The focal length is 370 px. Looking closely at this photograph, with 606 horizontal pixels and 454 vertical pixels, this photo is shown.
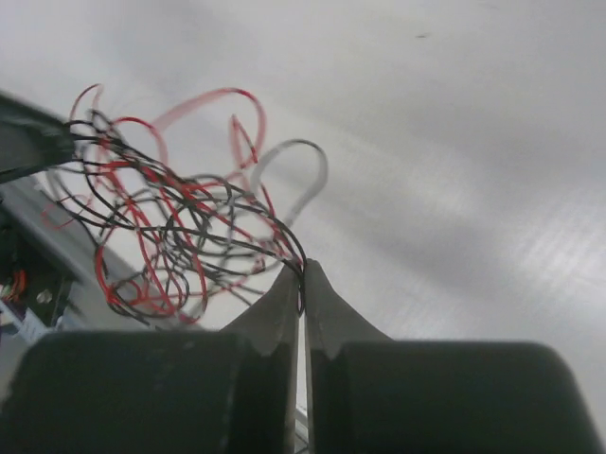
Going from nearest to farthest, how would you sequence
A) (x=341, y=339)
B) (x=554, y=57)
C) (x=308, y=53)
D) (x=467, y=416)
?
(x=467, y=416) < (x=341, y=339) < (x=554, y=57) < (x=308, y=53)

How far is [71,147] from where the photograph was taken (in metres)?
0.15

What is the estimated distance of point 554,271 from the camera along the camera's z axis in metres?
0.20

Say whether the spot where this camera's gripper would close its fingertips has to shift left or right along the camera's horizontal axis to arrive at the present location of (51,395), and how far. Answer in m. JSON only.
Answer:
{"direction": "left", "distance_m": 0.020}

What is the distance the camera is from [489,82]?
20.4 centimetres

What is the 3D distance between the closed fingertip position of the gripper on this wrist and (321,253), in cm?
10.2

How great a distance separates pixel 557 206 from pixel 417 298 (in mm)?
90

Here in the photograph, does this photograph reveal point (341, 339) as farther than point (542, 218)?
No

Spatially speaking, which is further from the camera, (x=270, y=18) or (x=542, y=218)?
(x=270, y=18)

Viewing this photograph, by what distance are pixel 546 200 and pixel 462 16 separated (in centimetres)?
11.4

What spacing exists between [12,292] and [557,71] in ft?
1.68

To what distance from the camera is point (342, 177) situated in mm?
242

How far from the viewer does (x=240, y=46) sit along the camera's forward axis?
0.27m

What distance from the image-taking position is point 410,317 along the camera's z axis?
227 millimetres

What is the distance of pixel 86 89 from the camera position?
0.34 meters

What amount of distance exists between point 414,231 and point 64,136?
0.18 metres

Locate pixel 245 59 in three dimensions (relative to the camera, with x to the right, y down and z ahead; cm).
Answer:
(-4.5, -12.4, 26.9)

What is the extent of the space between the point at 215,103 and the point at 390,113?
136 mm

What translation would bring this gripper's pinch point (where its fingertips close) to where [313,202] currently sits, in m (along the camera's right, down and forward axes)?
(0.006, -0.035, 0.102)

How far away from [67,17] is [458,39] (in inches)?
14.23

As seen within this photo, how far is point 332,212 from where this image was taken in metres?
0.25

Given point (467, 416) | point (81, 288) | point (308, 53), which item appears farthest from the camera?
point (81, 288)

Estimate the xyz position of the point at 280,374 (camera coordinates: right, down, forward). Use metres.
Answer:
(-0.003, 0.017, 0.044)

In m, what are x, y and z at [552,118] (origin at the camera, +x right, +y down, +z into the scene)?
(0.128, -0.057, 0.193)

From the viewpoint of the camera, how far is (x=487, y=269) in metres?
0.21

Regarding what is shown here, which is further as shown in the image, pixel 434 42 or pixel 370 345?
pixel 434 42

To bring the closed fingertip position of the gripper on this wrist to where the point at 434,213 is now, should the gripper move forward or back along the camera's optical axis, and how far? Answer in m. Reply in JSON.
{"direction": "forward", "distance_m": 0.070}
